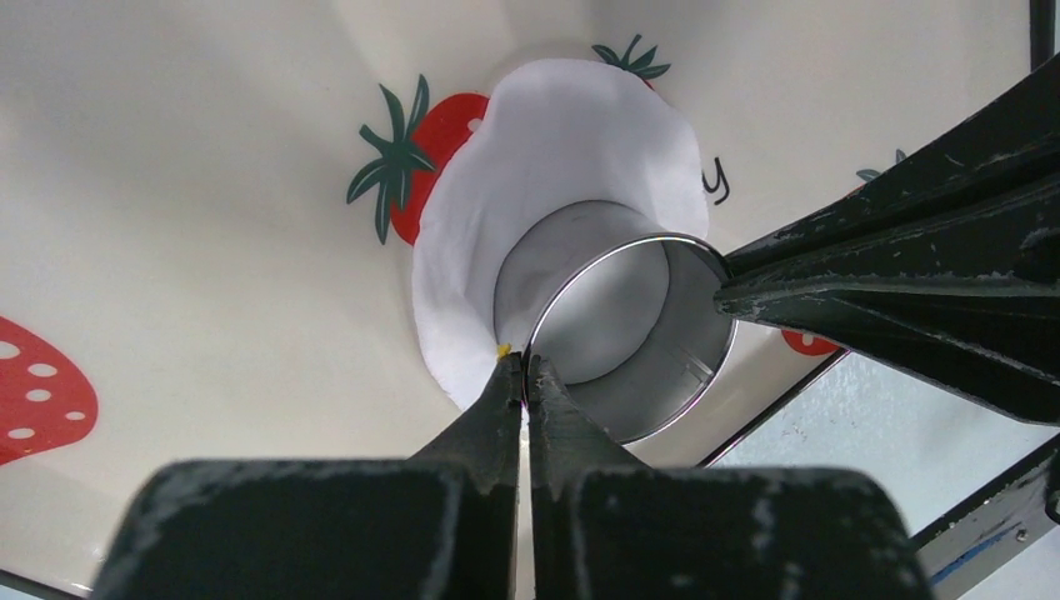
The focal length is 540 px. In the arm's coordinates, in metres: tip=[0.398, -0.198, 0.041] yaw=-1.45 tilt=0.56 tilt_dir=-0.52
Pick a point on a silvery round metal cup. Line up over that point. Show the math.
Silvery round metal cup: at (609, 281)
Spot straight below the gripper: (510, 343)
Offset right in the image: about 0.036 m
Offset up in the image: about 0.012 m
Image right, in the arm's axes = (cos(yaw), sin(yaw)) = (cos(-1.45), sin(-1.45)) = (0.121, -0.993)
Image up, in the arm's axes = (-sin(yaw), cos(yaw)) = (0.993, 0.121)
Move = offset right * image right + offset up * image up = 0.036 * (0.121, -0.993) + 0.012 * (0.993, 0.121) = (0.016, -0.034) m
New position = tip + move = (0.398, -0.198) + (0.016, -0.034) = (0.414, -0.232) m
Length of the move = sqrt(0.016^2 + (-0.034)^2) = 0.038 m
Lined up already (within 0.02 m)? 0.038 >= 0.02, so no
